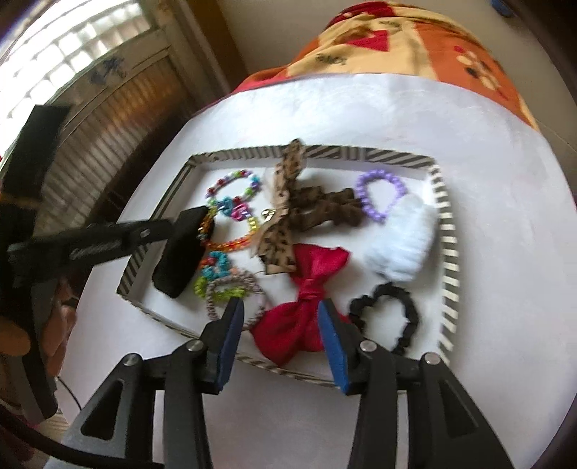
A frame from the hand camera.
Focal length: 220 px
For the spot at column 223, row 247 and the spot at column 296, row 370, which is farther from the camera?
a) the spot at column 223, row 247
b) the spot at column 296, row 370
a
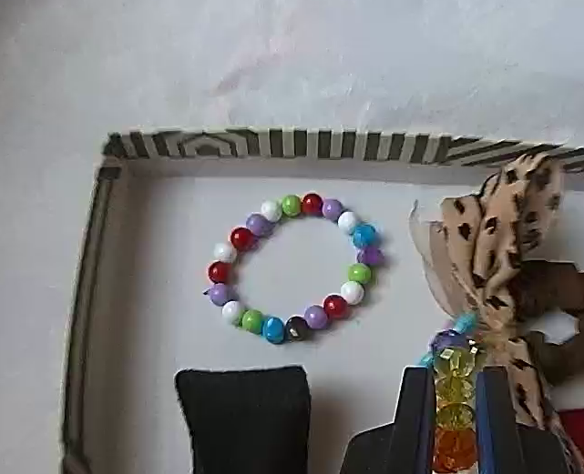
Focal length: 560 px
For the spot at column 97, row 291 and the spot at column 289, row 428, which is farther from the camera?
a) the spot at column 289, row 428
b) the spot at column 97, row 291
b
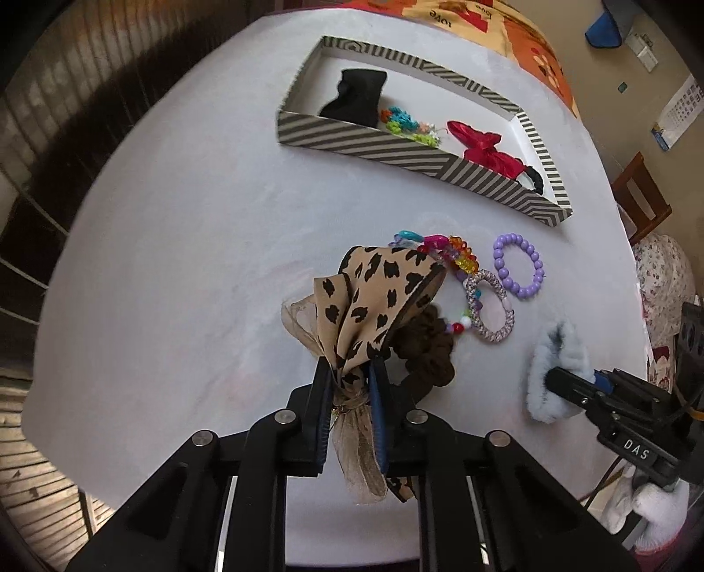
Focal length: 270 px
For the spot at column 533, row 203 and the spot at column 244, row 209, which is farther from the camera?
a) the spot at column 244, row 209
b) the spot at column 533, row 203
b
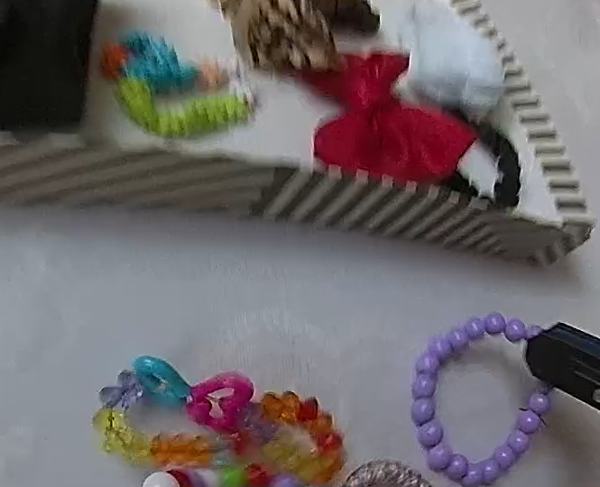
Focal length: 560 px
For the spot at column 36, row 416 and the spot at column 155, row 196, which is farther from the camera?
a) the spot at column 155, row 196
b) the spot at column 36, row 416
a
